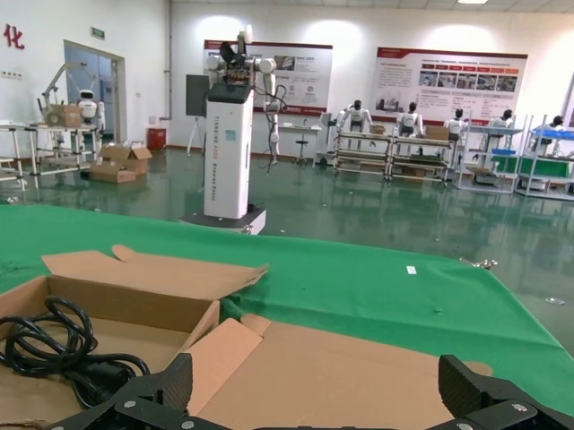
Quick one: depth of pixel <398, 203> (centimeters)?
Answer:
around 460.4 centimeters
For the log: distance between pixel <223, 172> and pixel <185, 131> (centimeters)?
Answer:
around 496.0 centimeters
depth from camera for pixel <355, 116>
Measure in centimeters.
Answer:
around 607.2 centimeters
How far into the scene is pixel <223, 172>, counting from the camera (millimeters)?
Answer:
around 2582 millimeters
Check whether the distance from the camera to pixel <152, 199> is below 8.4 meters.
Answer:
yes
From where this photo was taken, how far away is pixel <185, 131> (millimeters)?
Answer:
around 7059 millimeters
